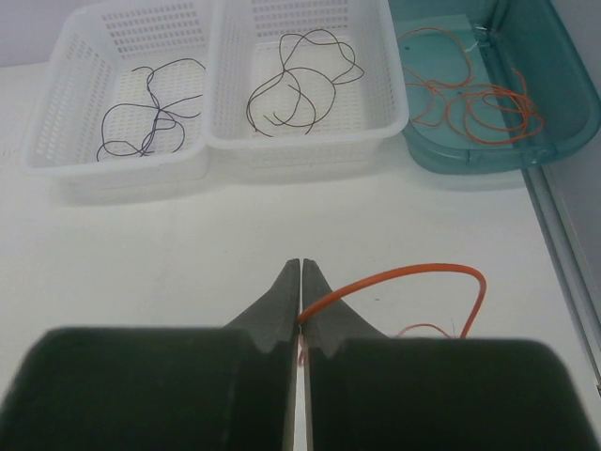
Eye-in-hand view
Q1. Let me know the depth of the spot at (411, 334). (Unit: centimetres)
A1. Maybe 44.3 centimetres.

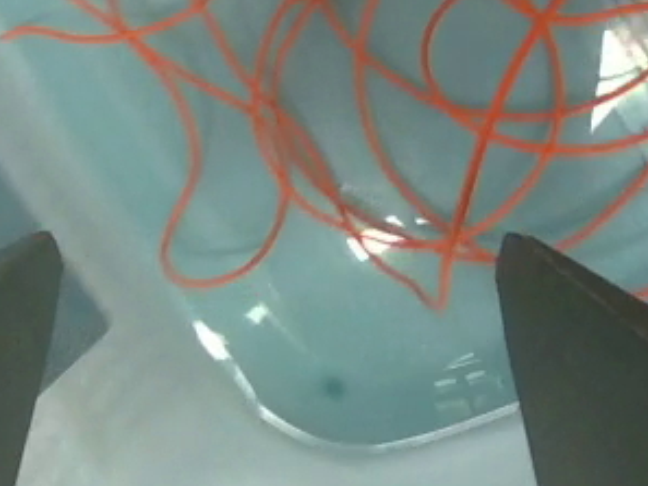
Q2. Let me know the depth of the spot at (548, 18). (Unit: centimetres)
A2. Maybe 23.4 centimetres.

